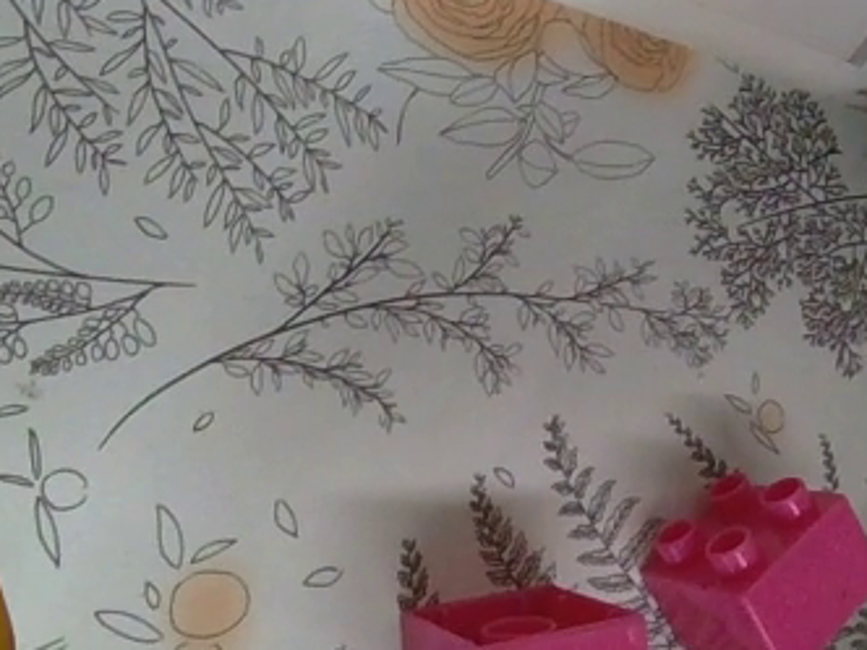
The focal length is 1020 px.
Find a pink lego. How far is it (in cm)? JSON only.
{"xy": [758, 580], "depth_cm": 18.0}
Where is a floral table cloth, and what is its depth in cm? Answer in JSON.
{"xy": [189, 254], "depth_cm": 17.4}
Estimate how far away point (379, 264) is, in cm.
19.0
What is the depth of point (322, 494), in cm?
17.9
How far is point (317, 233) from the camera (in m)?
0.185
